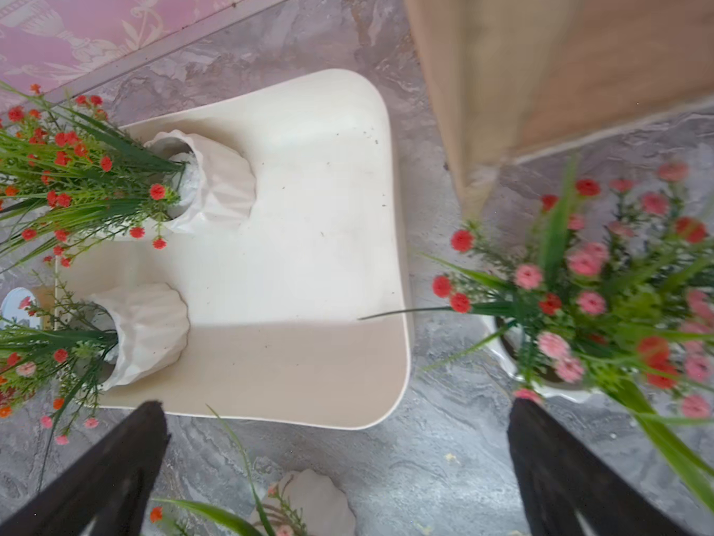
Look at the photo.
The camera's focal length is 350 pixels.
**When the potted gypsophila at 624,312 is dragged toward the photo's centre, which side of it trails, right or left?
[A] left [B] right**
B

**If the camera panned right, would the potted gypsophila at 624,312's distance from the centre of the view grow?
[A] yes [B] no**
B

